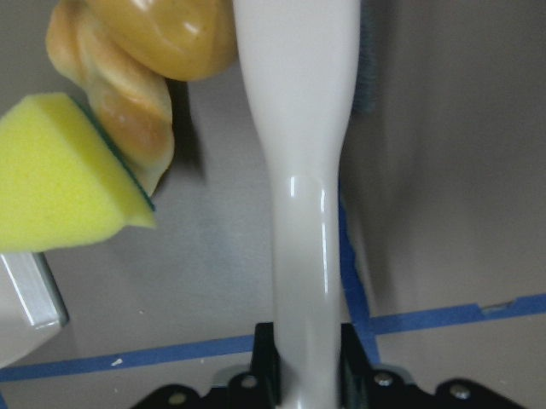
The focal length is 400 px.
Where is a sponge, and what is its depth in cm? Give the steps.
Location: (69, 195)
Edge pixels: (71, 100), (77, 244)
Size in pixels = sqrt((77 - 71)^2 + (244 - 100)^2) = 144 px
Real size: about 5.6 cm
Depth = focal length * real size / size in pixels = 400 * 5.6 / 144 = 15.6 cm
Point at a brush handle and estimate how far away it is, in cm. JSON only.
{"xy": [299, 44], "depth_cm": 12.0}
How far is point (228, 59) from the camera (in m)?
0.15
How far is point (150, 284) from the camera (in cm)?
21.1
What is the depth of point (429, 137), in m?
0.17
